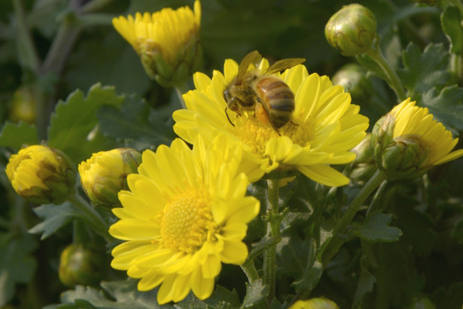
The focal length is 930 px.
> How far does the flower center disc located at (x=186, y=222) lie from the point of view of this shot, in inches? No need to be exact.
The camera is 6 in from the flower center disc located at (x=186, y=222).
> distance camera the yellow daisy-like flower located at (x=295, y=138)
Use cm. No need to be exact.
16 cm or so.
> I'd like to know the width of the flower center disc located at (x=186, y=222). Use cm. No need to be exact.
I'd say 1 cm.
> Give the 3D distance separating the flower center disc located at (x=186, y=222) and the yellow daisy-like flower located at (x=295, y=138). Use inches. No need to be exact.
approx 1 in
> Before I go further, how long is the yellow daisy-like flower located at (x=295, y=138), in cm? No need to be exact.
Maybe 3 cm.
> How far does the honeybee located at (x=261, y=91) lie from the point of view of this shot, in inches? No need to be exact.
Approximately 6 in.
